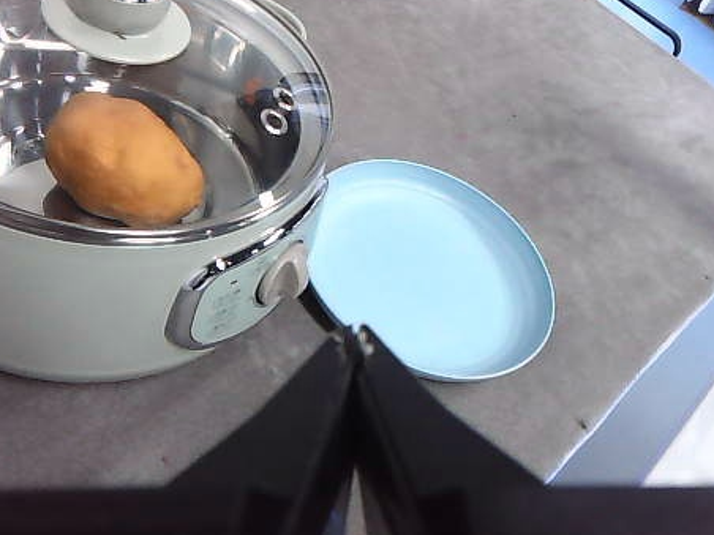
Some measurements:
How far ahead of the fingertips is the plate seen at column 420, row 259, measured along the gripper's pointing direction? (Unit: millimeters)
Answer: 374 mm.
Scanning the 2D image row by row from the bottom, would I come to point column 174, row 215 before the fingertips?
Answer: No.
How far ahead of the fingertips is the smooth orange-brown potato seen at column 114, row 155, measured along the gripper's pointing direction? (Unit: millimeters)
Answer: 247 mm.
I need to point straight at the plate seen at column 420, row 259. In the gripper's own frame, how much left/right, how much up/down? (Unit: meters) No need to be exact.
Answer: 0.05 m to the right, then 0.16 m down.
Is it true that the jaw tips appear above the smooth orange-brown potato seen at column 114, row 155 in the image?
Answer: No.
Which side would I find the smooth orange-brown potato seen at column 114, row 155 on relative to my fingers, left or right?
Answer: Left.
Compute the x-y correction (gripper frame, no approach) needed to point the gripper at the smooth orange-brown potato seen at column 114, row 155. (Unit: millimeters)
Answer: 125 mm to the left, then 36 mm down.
